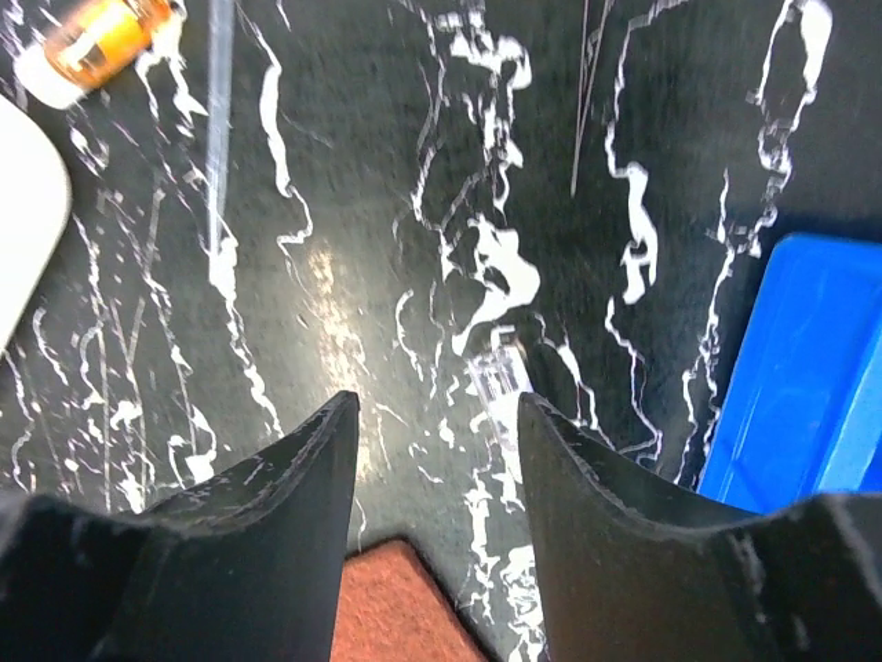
**Scanning the image from left to right, would you reach the white lid at [35, 72] after or before the gripper?**
Before

**Is nudging the small orange-capped vial at [105, 33] to the left in the camera frame the way to close the gap between it and the gripper?**
No

**To tow the white lid at [35, 72] toward the nearer side edge of the picture, do you pull it left?**
Yes

